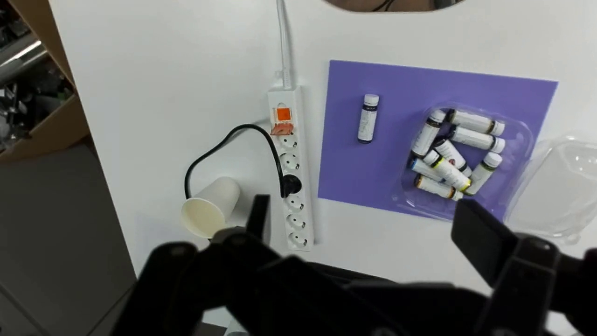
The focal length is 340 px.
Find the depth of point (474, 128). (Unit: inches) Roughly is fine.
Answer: 20 in
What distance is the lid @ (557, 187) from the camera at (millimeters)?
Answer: 547 mm
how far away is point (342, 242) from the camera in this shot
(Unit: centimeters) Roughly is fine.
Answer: 70 cm
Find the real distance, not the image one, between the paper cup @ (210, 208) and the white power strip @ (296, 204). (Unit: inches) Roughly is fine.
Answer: 6 in
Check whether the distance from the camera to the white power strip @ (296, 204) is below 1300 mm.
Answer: Yes
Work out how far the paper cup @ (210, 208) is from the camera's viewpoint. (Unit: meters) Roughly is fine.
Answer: 0.62 m
